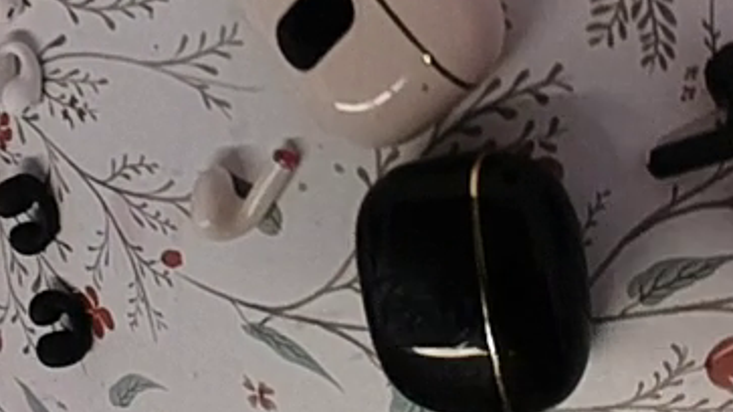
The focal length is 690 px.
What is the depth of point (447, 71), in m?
0.121
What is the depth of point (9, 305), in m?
0.225
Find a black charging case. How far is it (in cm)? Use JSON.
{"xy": [471, 255], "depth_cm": 11.9}
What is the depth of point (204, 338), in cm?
18.1
